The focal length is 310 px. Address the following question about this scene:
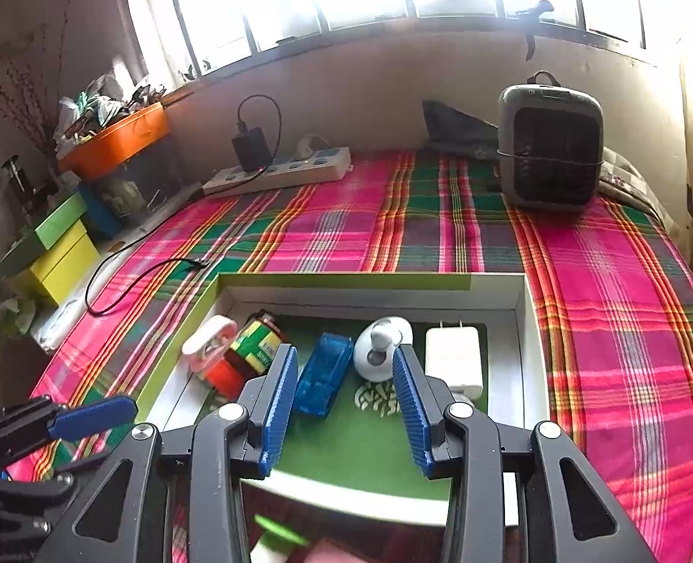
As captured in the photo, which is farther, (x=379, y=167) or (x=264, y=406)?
(x=379, y=167)

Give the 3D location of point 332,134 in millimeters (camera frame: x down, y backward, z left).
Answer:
(-251, -478, 24)

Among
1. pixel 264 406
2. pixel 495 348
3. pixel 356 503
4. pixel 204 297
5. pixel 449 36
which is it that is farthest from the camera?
pixel 449 36

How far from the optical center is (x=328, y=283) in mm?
221

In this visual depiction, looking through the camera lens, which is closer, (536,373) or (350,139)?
(536,373)

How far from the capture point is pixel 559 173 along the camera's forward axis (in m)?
0.24

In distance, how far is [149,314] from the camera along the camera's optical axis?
289mm

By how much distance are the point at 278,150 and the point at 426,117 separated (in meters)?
0.27

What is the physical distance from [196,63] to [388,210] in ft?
1.67

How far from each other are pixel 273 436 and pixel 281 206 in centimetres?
35.6

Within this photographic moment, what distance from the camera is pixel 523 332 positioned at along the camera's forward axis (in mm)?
171

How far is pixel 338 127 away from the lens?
0.47m

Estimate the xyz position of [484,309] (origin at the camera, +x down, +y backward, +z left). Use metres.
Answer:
(0.020, -0.197, -0.096)

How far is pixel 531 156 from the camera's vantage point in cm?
24.1

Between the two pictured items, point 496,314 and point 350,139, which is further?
point 350,139

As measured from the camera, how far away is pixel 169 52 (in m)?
0.48

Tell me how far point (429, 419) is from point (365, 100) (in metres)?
0.48

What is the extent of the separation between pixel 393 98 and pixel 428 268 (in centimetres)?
31.6

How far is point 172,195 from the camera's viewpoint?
58.1 cm

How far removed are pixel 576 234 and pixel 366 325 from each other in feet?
0.76

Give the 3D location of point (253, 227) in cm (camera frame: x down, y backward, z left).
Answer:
(-6.7, -36.6, 11.7)

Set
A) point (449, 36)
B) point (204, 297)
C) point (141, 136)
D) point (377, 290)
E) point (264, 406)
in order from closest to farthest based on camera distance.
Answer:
point (264, 406) < point (377, 290) < point (204, 297) < point (449, 36) < point (141, 136)

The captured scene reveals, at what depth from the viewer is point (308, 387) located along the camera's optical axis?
0.18 m
